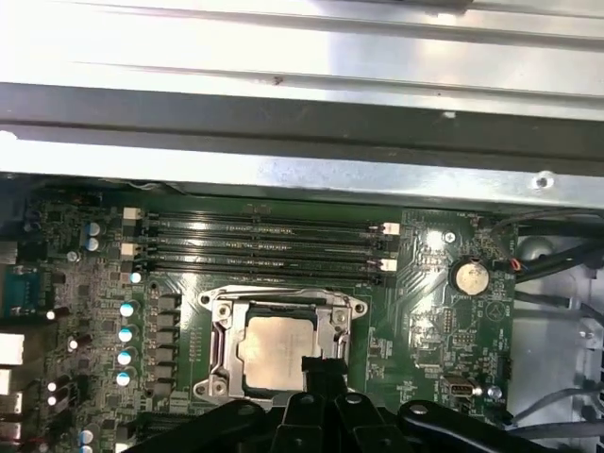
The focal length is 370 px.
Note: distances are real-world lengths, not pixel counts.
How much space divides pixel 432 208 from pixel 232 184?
0.18m

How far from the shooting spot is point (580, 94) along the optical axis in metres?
0.26

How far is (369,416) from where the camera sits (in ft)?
0.34

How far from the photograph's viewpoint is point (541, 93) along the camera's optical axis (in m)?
0.26

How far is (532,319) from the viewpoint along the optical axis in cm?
24.8

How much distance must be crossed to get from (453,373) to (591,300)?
108mm

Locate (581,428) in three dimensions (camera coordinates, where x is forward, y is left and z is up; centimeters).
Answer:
(17.3, -13.1, -9.2)

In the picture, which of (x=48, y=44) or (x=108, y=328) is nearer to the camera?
(x=108, y=328)

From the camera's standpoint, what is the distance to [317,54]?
10.03 inches

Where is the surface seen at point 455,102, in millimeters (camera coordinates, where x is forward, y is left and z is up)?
(256, -106, 89)

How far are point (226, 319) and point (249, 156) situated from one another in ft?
0.55

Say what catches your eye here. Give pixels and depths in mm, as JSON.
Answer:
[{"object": "green motherboard", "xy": [425, 312], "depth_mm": 231}]

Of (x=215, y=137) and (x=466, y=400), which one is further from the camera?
(x=466, y=400)

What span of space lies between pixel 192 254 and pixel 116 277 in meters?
0.05

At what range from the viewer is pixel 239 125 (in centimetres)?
7.8

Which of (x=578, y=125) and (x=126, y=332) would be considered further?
(x=126, y=332)

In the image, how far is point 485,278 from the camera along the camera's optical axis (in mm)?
225

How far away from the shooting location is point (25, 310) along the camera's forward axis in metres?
0.23
